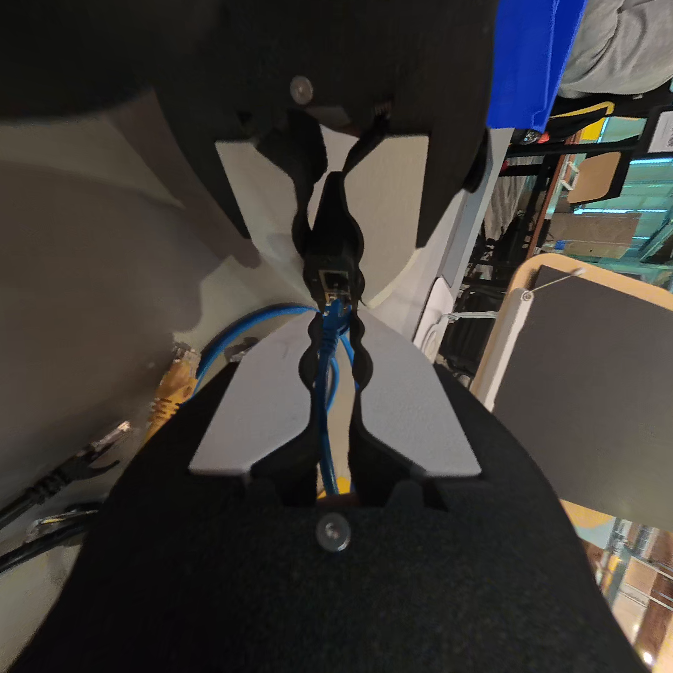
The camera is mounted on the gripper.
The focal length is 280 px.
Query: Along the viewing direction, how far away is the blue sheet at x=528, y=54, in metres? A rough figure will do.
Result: From the viewpoint of this photo, the blue sheet at x=528, y=54 is 0.23 metres away.
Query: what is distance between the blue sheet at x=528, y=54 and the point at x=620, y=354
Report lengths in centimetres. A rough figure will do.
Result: The Euclidean distance from the blue sheet at x=528, y=54 to the point at x=620, y=354 measures 37 centimetres.
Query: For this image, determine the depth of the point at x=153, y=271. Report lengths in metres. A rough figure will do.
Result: Relative to the camera, the point at x=153, y=271 sits at a depth of 0.13 metres.
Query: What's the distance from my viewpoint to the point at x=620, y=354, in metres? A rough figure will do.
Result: In camera coordinates, the point at x=620, y=354 has a depth of 0.38 metres.
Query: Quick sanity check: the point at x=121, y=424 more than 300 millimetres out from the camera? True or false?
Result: false
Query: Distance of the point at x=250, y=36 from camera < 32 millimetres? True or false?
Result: false
